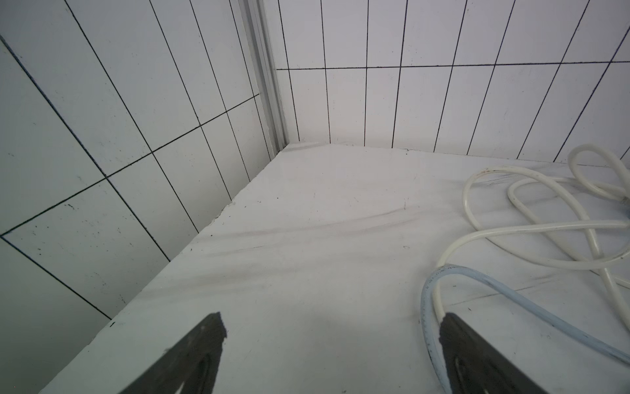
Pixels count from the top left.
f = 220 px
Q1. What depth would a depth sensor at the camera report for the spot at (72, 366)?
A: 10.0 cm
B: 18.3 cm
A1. B

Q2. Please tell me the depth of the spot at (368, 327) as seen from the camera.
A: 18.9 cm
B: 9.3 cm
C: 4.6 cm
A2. A

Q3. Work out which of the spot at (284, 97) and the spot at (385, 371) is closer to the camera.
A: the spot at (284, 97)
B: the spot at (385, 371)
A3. B

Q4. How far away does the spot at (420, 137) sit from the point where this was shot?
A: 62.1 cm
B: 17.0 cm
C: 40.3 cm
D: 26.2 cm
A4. C

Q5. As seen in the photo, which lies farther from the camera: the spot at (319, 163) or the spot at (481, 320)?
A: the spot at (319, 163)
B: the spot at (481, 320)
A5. A

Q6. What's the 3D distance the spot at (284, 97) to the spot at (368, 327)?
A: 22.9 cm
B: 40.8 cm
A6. B

